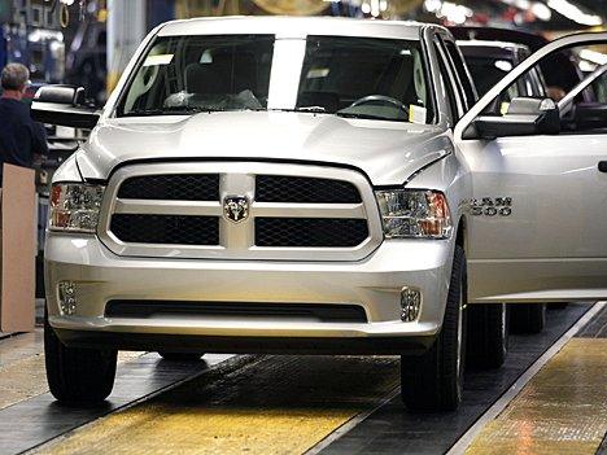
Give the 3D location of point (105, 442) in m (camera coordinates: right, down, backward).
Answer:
(-0.86, 0.94, -17.93)

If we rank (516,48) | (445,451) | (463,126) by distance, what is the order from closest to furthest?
1. (445,451)
2. (463,126)
3. (516,48)

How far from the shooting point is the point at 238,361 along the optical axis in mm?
24348

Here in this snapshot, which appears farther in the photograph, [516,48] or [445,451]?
[516,48]

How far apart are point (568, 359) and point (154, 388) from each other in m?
4.23

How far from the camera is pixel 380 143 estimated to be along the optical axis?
19.5m

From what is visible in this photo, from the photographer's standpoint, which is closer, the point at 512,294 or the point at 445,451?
the point at 445,451

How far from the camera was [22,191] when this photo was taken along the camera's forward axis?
27315 mm

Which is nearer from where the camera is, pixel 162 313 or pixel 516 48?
pixel 162 313

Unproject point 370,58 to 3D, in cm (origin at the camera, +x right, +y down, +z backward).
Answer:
(36, -90, -2187)

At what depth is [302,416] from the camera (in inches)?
772

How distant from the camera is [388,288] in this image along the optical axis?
18.6m

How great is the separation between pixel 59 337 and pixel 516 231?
331 centimetres

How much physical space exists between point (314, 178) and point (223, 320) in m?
0.78

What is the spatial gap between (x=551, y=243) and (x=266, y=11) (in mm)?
24694

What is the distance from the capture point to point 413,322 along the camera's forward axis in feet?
61.7

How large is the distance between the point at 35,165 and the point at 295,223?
14.7m

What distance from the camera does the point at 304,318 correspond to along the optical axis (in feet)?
61.4

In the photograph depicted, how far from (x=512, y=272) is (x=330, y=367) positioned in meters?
2.39

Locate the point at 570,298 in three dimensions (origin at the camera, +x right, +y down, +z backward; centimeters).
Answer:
(143, 38, -2202)

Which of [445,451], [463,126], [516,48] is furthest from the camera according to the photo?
[516,48]

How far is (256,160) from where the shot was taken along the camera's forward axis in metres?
18.9

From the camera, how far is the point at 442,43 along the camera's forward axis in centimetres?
2343
